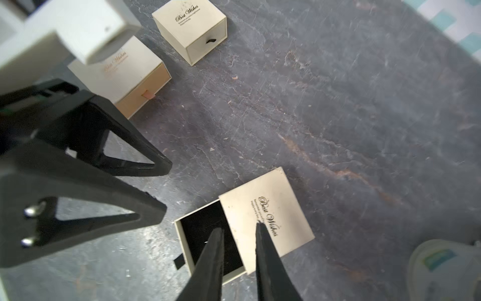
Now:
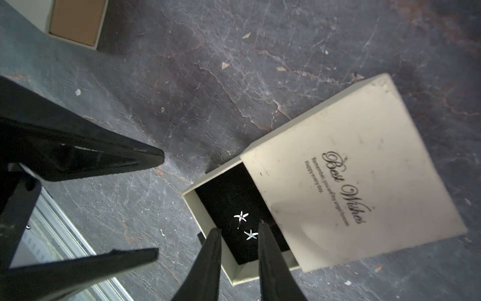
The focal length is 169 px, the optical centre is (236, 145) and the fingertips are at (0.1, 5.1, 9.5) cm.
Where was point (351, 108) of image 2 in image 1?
[269, 178]
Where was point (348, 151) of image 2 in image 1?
[269, 197]
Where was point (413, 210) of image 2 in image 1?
[295, 227]
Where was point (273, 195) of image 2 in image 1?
[234, 220]
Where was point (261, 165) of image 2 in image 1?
[229, 202]
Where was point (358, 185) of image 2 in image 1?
[273, 214]
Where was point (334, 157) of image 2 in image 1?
[263, 200]
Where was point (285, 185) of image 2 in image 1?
[240, 214]
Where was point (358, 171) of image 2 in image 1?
[273, 207]
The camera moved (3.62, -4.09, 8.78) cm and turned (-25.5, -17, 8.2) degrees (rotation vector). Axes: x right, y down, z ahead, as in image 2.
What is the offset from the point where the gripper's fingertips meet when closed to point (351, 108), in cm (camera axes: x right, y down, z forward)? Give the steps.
In image 1: (269, 178)
Lens distortion: small
Corrected for the turn = (269, 178) rotated by (25.5, 17, -8.2) degrees = (327, 91)
Disparity in x = 327 - 351 = -24 px
Pixels from centre = 327 - 236 = 91 px
Depth = (focal length * move right - pixels from centre * move ahead) / disparity = (169 * 3.62 - 91 * 8.78) / (-24) = (611.78 - 798.98) / (-24) = -187.2 / (-24) = 7.8 cm
Right of the camera = (x - centre x) * depth / focal length = (351 - 236) * 7.8 / 169 = 5.3 cm
Down from the camera = (y - centre y) * depth / focal length = (108 - 145) * 7.8 / 169 = -1.7 cm
Offset = (right, down, depth) - fingertips = (5.3, -1.7, 7.8) - (0.1, 5.1, 9.5) = (5.2, -6.8, -1.7) cm
Would the fingertips close on that exact spot? no
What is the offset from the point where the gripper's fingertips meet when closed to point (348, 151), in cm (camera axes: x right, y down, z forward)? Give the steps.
In image 1: (269, 197)
Lens distortion: small, but non-square pixels can throw off triangulation
Depth by eye: about 8.4 cm
Right of the camera = (x - centre x) * depth / focal length = (348 - 236) * 8.4 / 169 = 5.6 cm
Down from the camera = (y - centre y) * depth / focal length = (151 - 145) * 8.4 / 169 = 0.3 cm
Offset = (right, down, depth) - fingertips = (5.6, 0.3, 8.4) - (0.1, 5.1, 9.5) = (5.5, -4.8, -1.1) cm
Would the fingertips close on that exact spot? no
